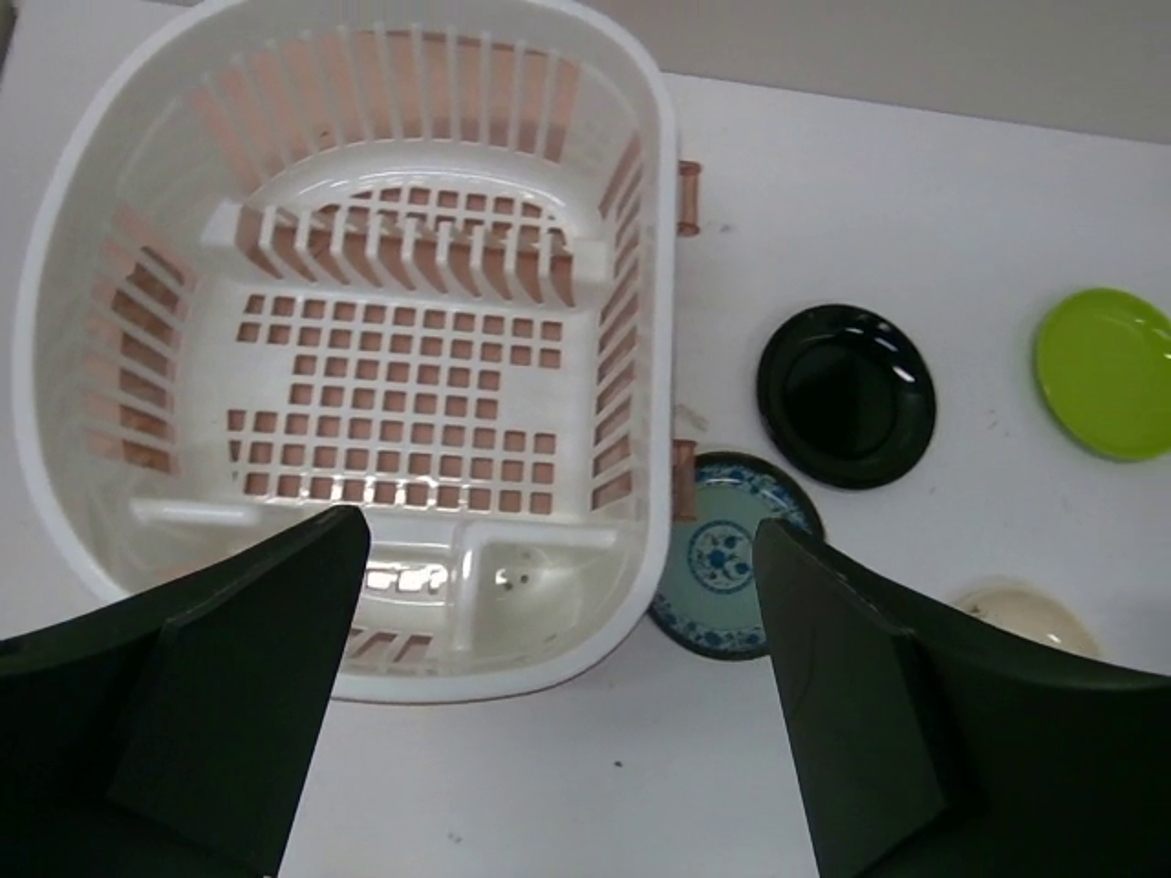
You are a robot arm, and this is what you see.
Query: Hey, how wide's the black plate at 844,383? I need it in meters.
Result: 0.149 m
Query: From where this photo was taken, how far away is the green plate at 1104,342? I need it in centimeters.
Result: 61.6 cm
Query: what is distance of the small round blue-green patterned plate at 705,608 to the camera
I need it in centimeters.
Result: 52.2 cm
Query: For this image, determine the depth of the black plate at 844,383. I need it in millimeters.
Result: 574 mm
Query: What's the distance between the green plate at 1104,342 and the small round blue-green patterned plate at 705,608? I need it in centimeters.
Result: 42.8 cm
